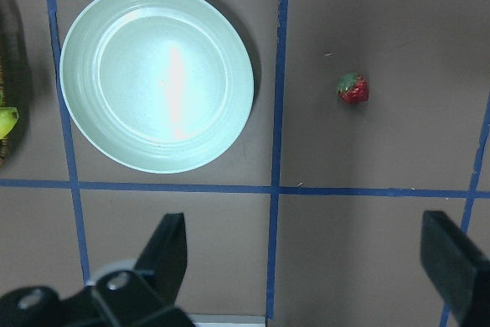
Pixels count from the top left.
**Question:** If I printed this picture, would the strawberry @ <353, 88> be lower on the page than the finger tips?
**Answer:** No

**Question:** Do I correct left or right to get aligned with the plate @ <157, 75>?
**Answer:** Left

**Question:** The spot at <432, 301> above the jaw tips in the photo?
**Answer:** No

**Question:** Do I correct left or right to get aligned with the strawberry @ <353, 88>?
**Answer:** Right

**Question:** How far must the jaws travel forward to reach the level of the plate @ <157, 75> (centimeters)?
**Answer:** 27.3 cm

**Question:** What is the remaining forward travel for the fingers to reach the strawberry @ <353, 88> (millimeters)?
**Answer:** 263 mm

